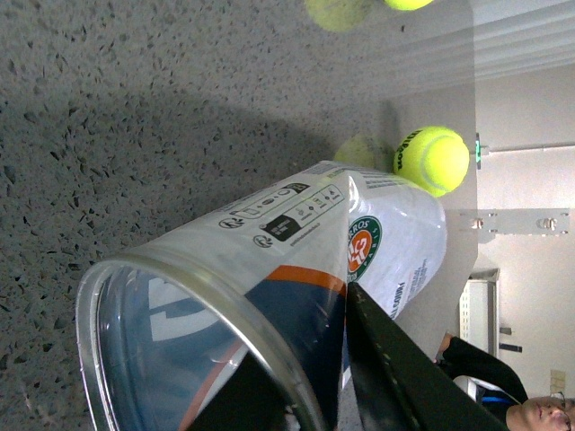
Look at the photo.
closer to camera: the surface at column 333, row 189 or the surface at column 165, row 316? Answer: surface at column 165, row 316
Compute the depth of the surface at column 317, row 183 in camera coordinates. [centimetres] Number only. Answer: 12.7
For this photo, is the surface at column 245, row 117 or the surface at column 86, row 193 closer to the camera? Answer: surface at column 86, row 193
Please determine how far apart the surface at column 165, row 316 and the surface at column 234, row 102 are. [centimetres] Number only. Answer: 9.7
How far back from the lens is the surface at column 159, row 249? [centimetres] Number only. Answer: 7.6
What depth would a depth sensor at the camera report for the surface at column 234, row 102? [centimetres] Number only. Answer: 15.9
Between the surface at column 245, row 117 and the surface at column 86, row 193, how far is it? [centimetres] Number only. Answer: 8.3
